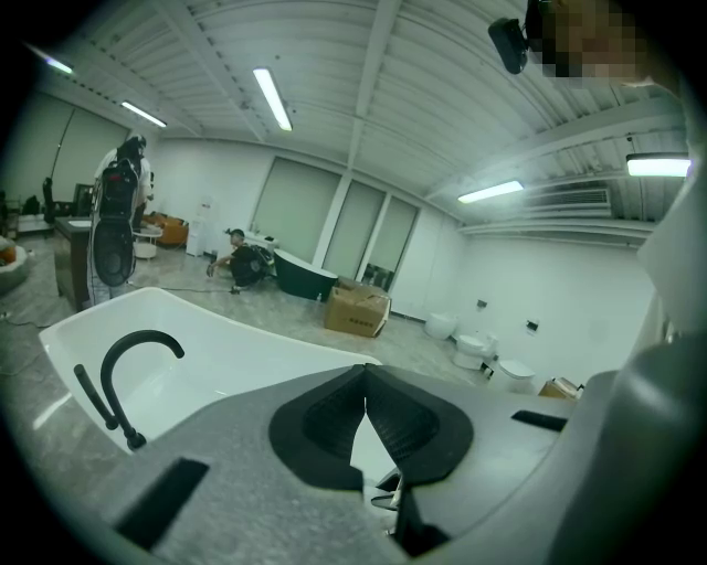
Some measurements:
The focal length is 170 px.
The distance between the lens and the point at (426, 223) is 351 cm.
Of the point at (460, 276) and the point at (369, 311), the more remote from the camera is the point at (460, 276).
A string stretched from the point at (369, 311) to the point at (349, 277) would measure 158 cm.
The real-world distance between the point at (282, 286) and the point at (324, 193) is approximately 208 cm.
